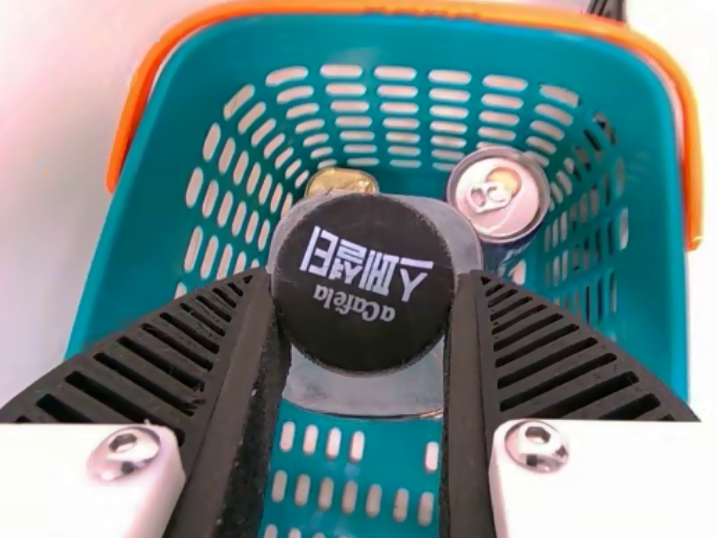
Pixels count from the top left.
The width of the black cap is 4 centimeters.
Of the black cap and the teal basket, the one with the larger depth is the teal basket.
